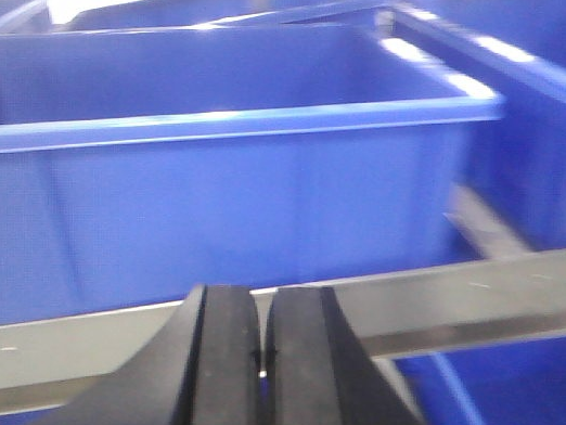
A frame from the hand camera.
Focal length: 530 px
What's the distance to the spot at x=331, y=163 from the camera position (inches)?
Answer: Looks like 16.0 in.
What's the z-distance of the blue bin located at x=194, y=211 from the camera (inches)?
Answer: The depth is 15.9 in.
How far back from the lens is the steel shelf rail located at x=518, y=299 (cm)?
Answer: Looks like 49.4 cm.
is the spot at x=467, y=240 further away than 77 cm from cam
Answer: No
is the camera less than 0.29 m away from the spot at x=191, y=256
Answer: No
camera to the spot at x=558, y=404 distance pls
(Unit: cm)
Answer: Maybe 99.1 cm.
